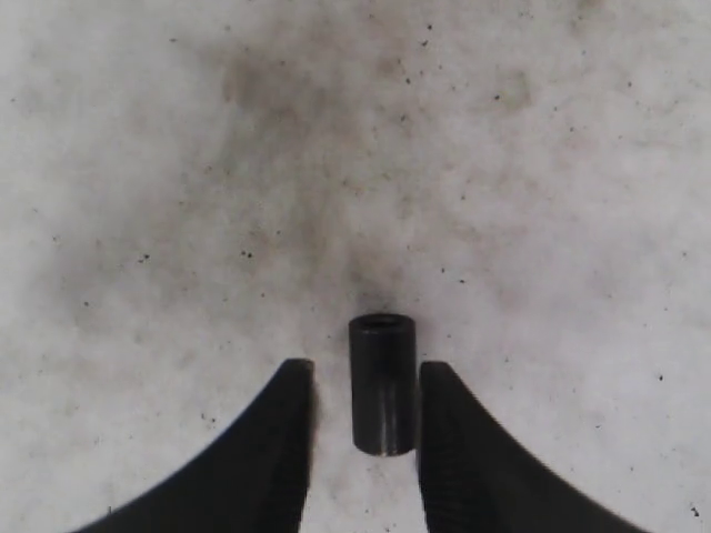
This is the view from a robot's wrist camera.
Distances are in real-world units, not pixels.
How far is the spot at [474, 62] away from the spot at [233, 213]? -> 7.5 cm
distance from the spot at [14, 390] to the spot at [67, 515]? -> 3.8 cm
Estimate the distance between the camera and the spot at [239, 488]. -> 6.9 cm
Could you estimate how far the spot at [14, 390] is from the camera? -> 14.3 cm
